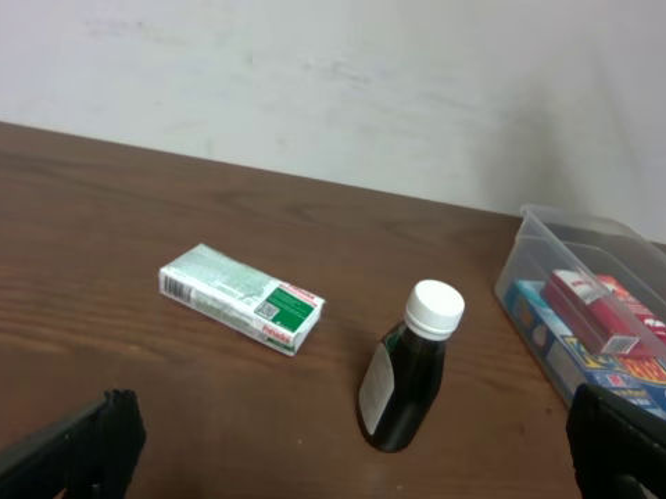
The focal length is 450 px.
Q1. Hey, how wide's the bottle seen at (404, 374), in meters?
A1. 0.042 m or so.

